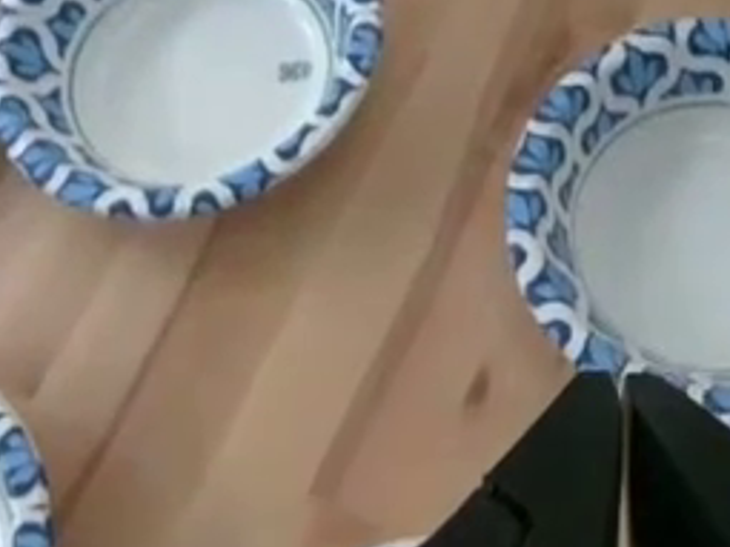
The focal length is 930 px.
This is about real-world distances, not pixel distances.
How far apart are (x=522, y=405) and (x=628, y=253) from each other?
0.081 metres

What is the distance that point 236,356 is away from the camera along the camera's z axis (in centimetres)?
42.5

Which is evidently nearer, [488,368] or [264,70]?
[488,368]

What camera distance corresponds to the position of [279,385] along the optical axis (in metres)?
0.417

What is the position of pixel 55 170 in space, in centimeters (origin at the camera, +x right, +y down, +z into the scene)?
(-12.9, -4.5, 42.5)

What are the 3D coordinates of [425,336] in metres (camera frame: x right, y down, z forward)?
(0.028, 0.028, 0.411)

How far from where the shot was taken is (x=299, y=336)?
0.423 m

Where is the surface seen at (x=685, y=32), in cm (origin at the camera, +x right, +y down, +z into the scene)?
(14.1, -10.6, 38.9)

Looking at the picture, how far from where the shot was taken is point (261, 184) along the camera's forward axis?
40.4cm

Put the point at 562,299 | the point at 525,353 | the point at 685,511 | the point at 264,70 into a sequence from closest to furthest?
1. the point at 685,511
2. the point at 562,299
3. the point at 525,353
4. the point at 264,70

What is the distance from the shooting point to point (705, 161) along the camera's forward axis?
40.1 centimetres

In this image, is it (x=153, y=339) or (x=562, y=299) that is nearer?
(x=562, y=299)

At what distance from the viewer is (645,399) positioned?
9.3 centimetres

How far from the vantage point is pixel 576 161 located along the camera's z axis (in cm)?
39.7

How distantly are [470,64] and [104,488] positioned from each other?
0.831 feet

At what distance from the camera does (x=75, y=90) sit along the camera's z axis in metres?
0.476

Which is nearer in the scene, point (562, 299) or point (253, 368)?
point (562, 299)

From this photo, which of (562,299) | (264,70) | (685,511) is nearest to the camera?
(685,511)

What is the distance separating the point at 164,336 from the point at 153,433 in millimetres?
43

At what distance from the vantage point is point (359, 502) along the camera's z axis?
0.392m

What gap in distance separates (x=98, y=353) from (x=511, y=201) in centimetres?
19.6

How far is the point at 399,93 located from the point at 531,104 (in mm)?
65

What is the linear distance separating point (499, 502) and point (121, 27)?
18.05 inches
